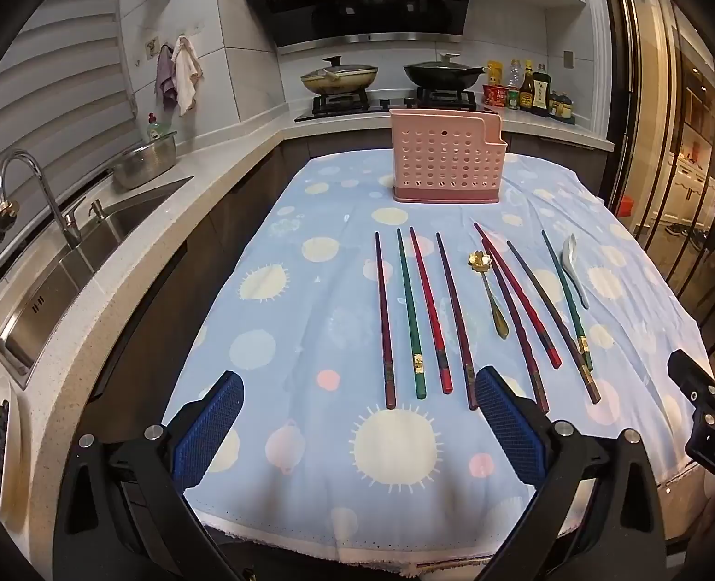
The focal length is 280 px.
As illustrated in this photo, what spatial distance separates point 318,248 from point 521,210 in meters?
0.334

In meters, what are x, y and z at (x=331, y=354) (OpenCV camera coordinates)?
(-0.023, 0.057, 0.248)

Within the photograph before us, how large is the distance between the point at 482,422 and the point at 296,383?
15.5cm

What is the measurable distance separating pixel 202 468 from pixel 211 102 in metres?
1.068

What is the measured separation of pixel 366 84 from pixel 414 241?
944mm

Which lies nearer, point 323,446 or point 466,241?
point 323,446

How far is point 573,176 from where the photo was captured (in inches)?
20.73

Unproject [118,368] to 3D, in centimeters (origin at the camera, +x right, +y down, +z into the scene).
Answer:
(-29.2, 9.6, 24.5)

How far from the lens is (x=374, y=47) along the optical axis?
993 millimetres

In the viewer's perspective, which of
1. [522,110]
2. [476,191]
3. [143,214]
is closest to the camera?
[476,191]

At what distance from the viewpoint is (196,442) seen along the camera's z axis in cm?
6.8

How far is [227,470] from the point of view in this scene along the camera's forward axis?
6.71 inches

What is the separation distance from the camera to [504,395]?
8.6 centimetres

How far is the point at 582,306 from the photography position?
25.0 cm

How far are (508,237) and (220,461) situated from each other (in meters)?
0.419

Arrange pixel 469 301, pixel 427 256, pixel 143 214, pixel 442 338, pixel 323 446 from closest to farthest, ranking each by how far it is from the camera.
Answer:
pixel 323 446
pixel 442 338
pixel 469 301
pixel 427 256
pixel 143 214

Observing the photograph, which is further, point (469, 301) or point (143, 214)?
point (143, 214)

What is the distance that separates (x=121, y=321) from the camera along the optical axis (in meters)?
0.260

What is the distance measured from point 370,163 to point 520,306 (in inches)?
17.89

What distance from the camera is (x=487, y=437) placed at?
0.574 ft

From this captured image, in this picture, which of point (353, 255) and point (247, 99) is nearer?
point (353, 255)

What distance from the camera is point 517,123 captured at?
730 mm

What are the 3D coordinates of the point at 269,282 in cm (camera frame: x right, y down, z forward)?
(-10.5, -1.0, 32.7)
